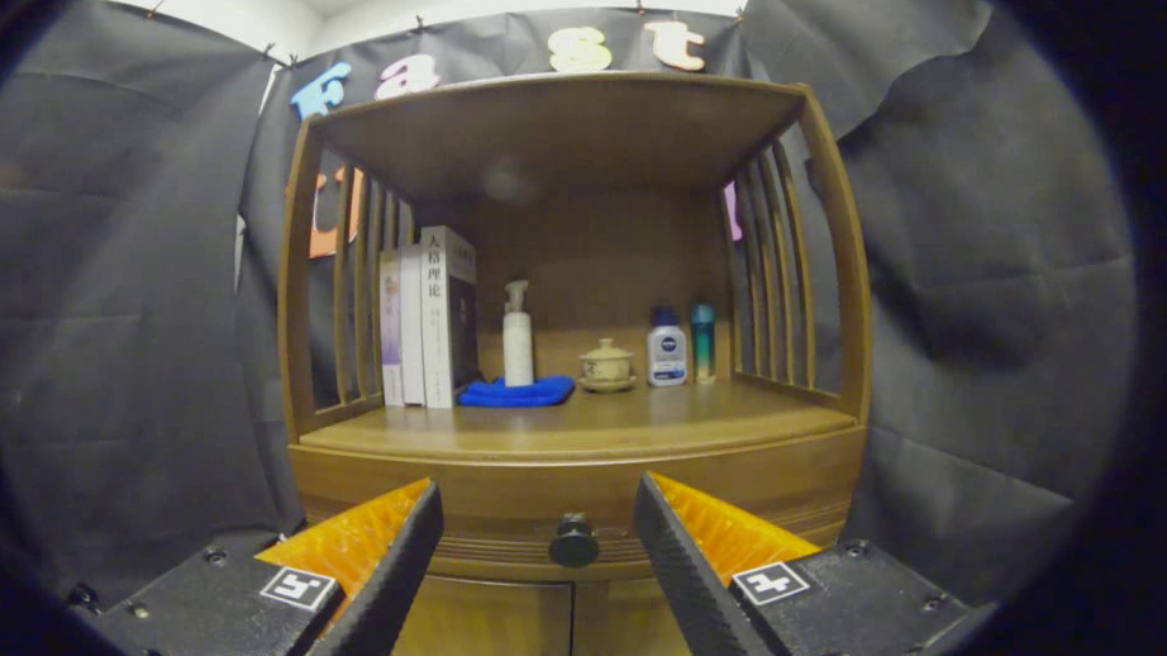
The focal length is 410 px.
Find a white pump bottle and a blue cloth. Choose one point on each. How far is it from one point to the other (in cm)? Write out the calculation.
White pump bottle: pixel (519, 326), depth ≈ 61.5 cm
Blue cloth: pixel (547, 393), depth ≈ 50.9 cm
Gap in the image plane ≈ 10.4 cm
Depth gap = 61.5 - 50.9 = 10.6 cm
Distance = sqrt(gap in the image plane^2 + depth gap^2) = sqrt(10.4^2 + 10.6^2) = 14.8 cm
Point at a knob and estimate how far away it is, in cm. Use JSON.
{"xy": [575, 547], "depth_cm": 24.0}
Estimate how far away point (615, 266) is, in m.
0.646
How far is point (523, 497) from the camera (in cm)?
29.7
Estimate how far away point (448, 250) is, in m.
0.523
